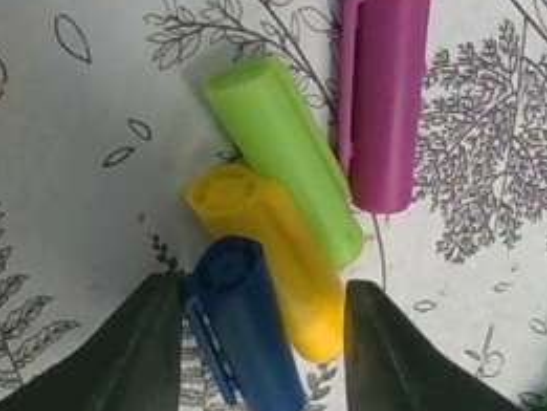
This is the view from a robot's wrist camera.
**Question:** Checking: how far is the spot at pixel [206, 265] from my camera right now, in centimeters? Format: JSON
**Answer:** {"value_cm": 14.3}

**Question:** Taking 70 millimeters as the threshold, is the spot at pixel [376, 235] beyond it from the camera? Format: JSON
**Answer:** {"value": true}

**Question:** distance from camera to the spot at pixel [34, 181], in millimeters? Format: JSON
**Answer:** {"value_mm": 134}

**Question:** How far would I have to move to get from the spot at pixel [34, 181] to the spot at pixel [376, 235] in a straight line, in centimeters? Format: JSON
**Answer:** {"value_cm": 6.8}

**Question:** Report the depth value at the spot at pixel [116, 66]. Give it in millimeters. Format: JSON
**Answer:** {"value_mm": 135}

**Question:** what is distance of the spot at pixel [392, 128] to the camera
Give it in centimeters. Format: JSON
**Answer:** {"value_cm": 15.3}

